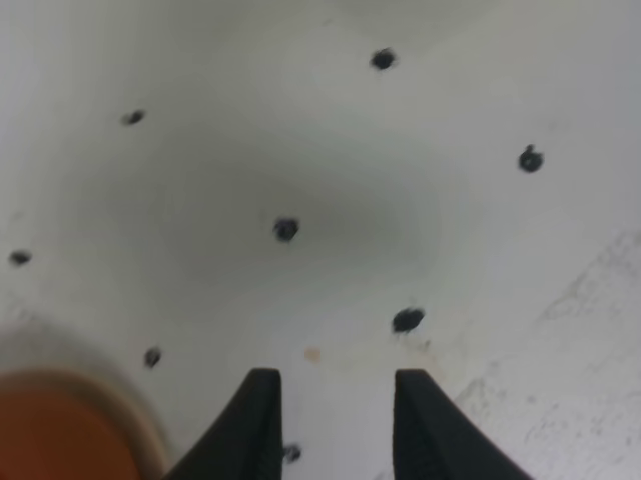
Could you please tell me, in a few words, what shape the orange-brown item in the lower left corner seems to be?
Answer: Round, with a curved edge
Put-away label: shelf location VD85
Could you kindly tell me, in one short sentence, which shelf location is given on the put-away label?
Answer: The shelf location on the label is VD85.
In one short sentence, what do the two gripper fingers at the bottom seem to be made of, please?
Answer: They seem to be made of black plastic or rubber.
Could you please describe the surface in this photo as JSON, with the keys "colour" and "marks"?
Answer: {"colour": "pale grey or off-white", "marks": "scattered dark spots and some scuffs"}
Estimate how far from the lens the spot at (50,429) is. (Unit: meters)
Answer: It's roughly 0.254 metres from the lens.
